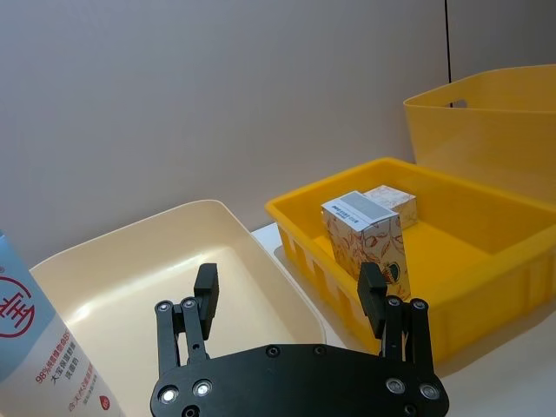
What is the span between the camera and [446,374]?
23.8 centimetres

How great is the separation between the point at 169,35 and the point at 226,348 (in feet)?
1.150

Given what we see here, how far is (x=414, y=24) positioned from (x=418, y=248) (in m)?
0.355

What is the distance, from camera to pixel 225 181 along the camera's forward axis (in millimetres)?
478

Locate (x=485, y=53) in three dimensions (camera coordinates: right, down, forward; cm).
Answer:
(35.3, -26.6, 57.5)

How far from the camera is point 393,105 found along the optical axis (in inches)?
21.29

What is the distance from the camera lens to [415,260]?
13.90 inches

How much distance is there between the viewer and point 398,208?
393 mm

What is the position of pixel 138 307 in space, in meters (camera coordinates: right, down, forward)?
(-0.165, 0.115, 0.405)

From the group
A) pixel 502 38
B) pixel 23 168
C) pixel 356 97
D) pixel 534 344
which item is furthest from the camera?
pixel 502 38

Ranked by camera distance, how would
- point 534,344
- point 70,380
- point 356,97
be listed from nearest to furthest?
1. point 70,380
2. point 534,344
3. point 356,97

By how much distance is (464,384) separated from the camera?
23.0cm

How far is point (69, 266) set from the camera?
0.416m

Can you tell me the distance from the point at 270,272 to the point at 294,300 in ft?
0.151

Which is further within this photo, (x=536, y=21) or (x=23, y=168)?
(x=536, y=21)

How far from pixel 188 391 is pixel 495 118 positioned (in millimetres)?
394

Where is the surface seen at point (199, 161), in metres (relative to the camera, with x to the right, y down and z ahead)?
(-0.104, -0.065, 0.455)

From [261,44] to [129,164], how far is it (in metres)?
0.227

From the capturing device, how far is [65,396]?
0.676 feet

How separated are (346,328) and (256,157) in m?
0.272

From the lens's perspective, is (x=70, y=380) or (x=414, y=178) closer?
(x=70, y=380)

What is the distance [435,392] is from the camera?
11.5 centimetres
